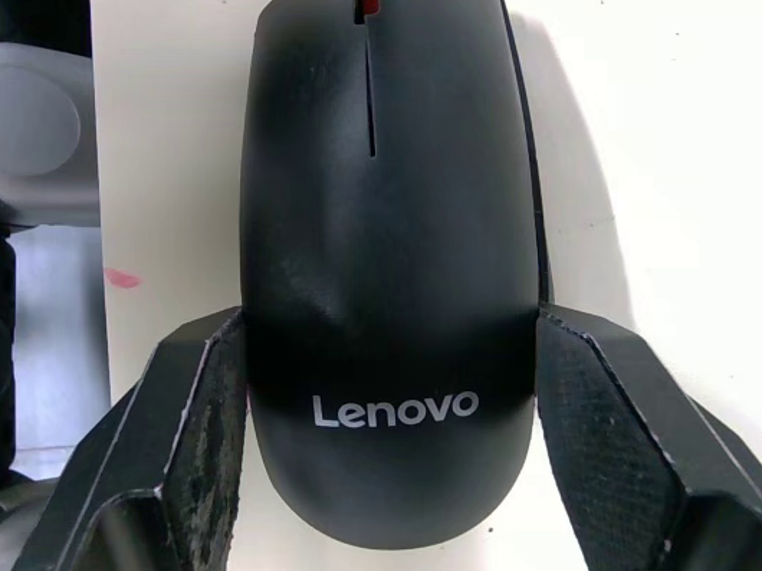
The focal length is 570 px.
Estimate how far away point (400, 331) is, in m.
0.086
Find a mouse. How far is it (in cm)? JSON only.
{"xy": [390, 246], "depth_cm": 8.7}
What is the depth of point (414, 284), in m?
0.086
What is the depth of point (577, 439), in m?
0.076
